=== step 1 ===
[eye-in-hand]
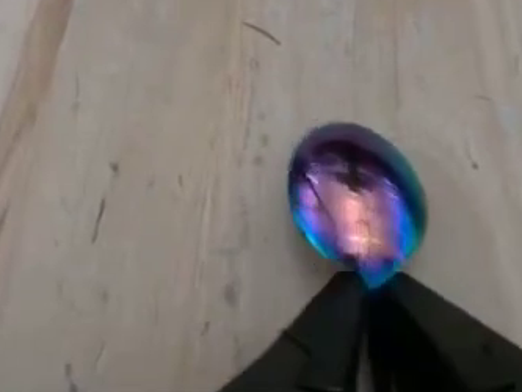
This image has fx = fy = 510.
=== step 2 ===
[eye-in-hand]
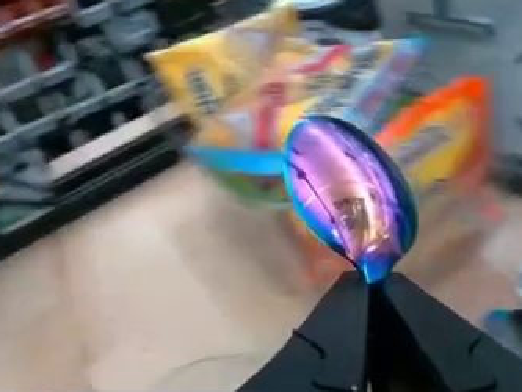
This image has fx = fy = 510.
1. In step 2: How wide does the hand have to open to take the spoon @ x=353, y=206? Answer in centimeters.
2.6 cm
